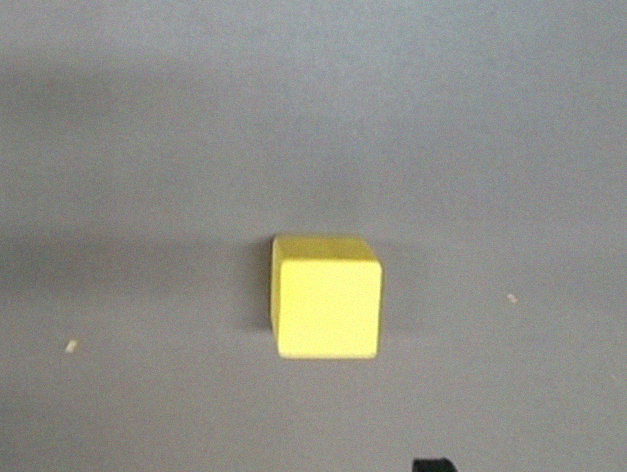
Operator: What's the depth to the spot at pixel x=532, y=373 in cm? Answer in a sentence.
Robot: Measured from the camera, the spot at pixel x=532, y=373 is 45.8 cm away.
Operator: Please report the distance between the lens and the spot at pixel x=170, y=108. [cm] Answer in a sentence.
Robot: Relative to the camera, the spot at pixel x=170, y=108 sits at a depth of 39.3 cm.
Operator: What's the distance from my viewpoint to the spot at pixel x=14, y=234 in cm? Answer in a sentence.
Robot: Seen from the camera, the spot at pixel x=14, y=234 lies at a depth of 39.9 cm.
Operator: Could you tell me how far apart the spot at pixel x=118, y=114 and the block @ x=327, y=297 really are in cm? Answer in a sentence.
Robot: The block @ x=327, y=297 lies at a distance from the spot at pixel x=118, y=114 of about 14.2 cm.
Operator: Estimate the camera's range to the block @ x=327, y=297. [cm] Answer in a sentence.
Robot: The block @ x=327, y=297 lies at roughly 38.3 cm from the camera.
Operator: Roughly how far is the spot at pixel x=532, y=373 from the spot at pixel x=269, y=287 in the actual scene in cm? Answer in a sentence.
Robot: The spot at pixel x=532, y=373 and the spot at pixel x=269, y=287 sit about 16.0 cm from each other.
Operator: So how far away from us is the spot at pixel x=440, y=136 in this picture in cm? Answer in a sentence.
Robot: From the lens, the spot at pixel x=440, y=136 is about 41.5 cm away.
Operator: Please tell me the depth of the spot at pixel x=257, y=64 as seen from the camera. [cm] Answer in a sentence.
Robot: The depth at the spot at pixel x=257, y=64 is 39.3 cm.
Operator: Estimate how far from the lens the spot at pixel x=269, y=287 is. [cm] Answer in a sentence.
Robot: The photo places the spot at pixel x=269, y=287 at a depth of 42.5 cm.
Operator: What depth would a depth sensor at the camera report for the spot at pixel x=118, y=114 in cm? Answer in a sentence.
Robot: Along the camera's viewing axis, the spot at pixel x=118, y=114 is 39.0 cm out.
